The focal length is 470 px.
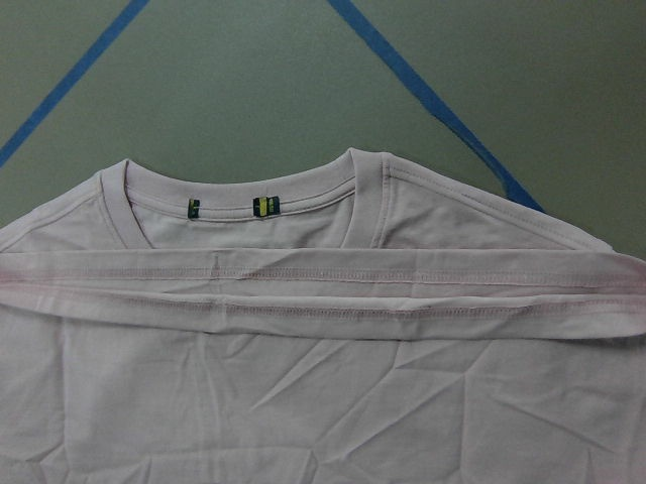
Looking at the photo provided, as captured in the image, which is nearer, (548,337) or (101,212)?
(548,337)

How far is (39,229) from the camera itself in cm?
33.4

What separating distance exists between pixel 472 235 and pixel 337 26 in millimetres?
152

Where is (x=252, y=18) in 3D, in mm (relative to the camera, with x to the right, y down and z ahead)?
(-46, -143, 299)

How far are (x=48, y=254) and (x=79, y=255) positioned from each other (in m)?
0.024

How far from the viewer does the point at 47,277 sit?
0.332 m

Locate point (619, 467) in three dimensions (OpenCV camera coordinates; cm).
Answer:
(16.4, 12.6, 25.8)

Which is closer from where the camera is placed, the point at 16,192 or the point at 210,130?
the point at 210,130

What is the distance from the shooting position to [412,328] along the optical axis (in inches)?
11.05

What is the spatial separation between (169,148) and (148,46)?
0.233 ft

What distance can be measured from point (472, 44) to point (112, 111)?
0.785 ft

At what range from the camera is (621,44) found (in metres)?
0.256

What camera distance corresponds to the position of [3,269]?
1.112 ft

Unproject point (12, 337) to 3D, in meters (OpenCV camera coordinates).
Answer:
(-0.227, 0.071, 0.338)

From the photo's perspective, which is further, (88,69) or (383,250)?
(88,69)

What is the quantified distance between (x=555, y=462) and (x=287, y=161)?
23.7cm

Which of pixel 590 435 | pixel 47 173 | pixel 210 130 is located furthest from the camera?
pixel 47 173

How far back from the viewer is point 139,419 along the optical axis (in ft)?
1.042

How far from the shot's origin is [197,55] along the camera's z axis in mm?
308

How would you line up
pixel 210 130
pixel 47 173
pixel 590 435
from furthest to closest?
1. pixel 47 173
2. pixel 210 130
3. pixel 590 435

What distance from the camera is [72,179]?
12.96 inches

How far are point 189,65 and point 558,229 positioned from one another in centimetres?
25.2

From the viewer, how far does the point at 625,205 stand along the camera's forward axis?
25.6 centimetres
